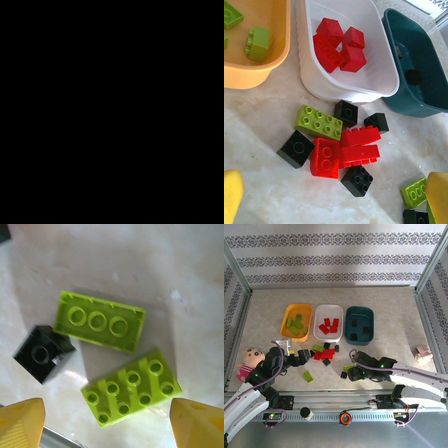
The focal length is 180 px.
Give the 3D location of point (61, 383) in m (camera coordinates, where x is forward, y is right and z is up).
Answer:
(0.153, -0.042, -0.040)

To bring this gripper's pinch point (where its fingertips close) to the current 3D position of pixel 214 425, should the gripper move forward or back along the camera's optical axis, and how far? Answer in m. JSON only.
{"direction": "back", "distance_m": 0.027}

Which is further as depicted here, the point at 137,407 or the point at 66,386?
the point at 66,386

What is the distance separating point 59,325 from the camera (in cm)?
13.8

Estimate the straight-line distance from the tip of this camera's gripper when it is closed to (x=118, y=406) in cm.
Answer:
3.4

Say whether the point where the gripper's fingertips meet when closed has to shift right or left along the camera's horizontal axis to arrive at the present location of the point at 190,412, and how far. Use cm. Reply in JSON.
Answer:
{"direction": "right", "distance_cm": 3.4}

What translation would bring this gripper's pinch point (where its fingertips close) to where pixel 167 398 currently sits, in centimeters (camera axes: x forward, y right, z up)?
(2.7, 3.8, -0.4)

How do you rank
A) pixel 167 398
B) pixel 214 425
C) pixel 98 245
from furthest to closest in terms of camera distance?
pixel 98 245 > pixel 167 398 > pixel 214 425

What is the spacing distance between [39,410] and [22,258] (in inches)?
5.05

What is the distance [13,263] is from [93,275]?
7.3 cm

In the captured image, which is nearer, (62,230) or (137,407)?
(137,407)

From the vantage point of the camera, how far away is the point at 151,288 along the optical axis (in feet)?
0.447

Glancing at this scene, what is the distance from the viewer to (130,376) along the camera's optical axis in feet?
0.408

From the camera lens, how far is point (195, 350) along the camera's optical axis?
134 millimetres

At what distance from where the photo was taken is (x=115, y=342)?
0.133 m

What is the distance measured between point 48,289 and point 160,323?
0.308ft

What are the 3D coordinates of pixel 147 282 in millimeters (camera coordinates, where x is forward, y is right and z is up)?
(136, 26, 39)

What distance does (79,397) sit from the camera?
150 mm

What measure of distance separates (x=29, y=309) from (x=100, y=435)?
0.121m

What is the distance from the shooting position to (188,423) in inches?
2.96

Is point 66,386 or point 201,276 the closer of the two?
point 201,276

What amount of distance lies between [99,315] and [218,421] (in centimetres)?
9.3

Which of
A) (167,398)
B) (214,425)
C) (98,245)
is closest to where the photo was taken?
(214,425)

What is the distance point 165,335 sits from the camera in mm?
136

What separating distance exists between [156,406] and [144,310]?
0.073m

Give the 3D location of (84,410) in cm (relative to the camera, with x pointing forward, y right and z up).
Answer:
(15.0, -2.3, -6.2)

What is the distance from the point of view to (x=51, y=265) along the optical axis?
0.487ft
